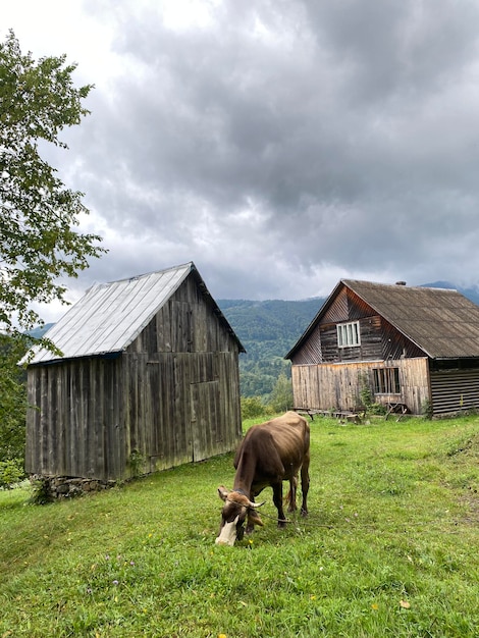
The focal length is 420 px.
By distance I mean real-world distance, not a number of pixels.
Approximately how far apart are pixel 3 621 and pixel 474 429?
1411 cm

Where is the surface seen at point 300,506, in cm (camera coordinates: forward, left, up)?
(835, -120, -370)

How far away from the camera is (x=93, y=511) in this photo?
1045cm

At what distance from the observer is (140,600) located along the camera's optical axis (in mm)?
4676

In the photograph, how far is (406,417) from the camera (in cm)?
2420

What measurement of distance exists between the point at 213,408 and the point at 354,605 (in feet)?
42.1

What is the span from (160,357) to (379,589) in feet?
37.5

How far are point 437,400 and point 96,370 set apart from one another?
18704 mm

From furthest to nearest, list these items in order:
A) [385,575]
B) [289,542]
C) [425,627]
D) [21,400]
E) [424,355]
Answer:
1. [424,355]
2. [21,400]
3. [289,542]
4. [385,575]
5. [425,627]

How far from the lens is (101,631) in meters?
4.23

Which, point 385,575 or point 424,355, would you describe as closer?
point 385,575

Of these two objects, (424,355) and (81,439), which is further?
(424,355)

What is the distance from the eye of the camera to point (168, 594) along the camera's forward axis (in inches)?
186

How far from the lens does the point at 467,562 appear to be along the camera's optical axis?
5258 mm

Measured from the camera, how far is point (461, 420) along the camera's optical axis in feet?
74.5

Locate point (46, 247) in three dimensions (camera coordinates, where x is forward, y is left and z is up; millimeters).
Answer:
(7918, 3627, 1349)

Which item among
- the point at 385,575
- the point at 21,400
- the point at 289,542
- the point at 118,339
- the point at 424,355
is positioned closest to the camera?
the point at 385,575

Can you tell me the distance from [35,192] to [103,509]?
24.8 ft

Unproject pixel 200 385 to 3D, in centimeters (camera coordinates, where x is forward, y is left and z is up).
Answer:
(1641, 153, -260)

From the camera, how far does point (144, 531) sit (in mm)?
7422

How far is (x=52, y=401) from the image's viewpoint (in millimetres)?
15633

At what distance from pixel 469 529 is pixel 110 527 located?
21.4 ft

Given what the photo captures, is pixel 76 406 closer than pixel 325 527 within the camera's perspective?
No
